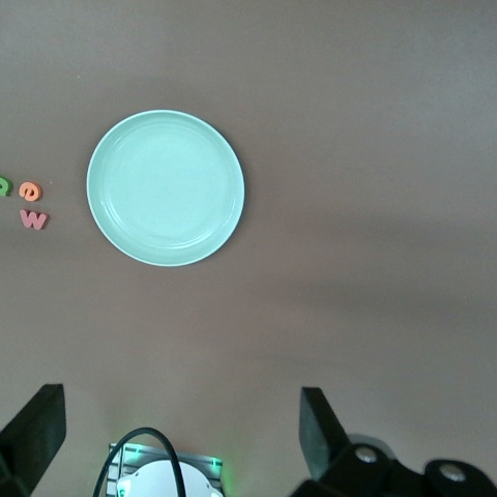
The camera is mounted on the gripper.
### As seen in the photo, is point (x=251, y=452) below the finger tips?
yes

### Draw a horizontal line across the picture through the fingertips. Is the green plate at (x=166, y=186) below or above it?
above

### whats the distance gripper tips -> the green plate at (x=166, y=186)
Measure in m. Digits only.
0.389

